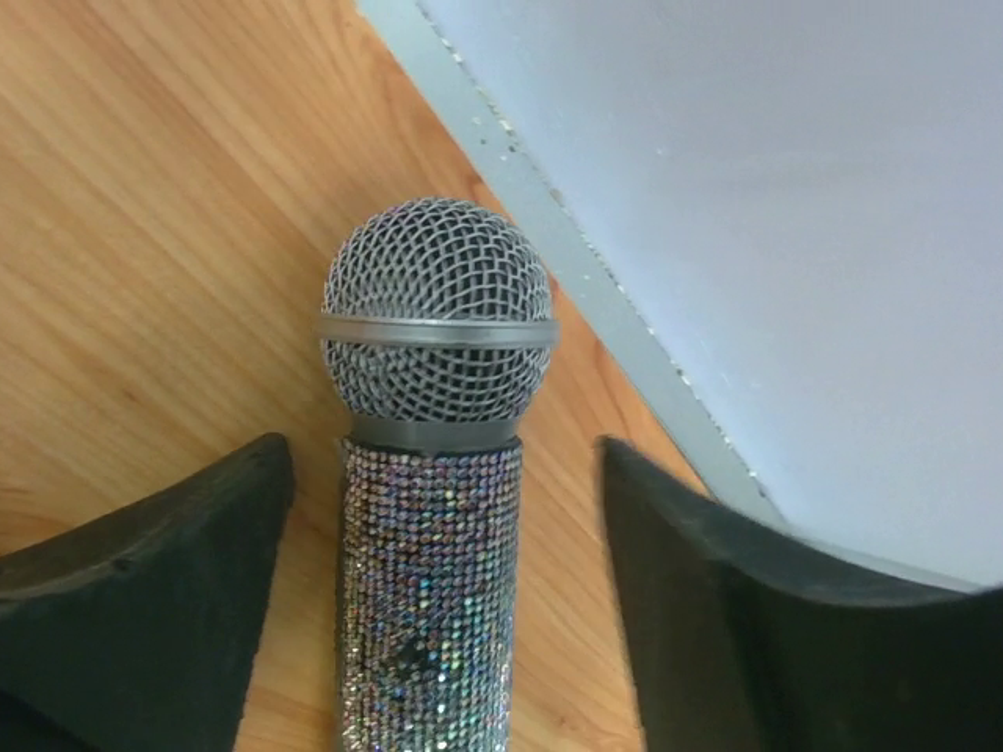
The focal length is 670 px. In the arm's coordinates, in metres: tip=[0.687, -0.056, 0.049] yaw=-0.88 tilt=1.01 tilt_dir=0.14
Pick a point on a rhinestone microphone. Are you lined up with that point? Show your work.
Rhinestone microphone: pixel (439, 315)
Where the gripper would land if lowered vertically: (441, 453)
Offset right in the image: about -0.016 m
Offset up in the image: about 0.030 m
Image right, in the arm's axes = (cos(yaw), sin(yaw)) = (cos(-0.88), sin(-0.88)) = (0.637, -0.771)
Image up, in the arm's axes = (-sin(yaw), cos(yaw)) = (0.771, 0.637)
Move = offset right * image right + offset up * image up = -0.016 * (0.637, -0.771) + 0.030 * (0.771, 0.637) = (0.013, 0.031) m
Target = tip + move = (0.687, -0.056) + (0.013, 0.031) = (0.700, -0.025) m
Length of the move = sqrt(0.013^2 + 0.031^2) = 0.034 m
Lined up (within 0.02 m)? 0.034 >= 0.02, so no
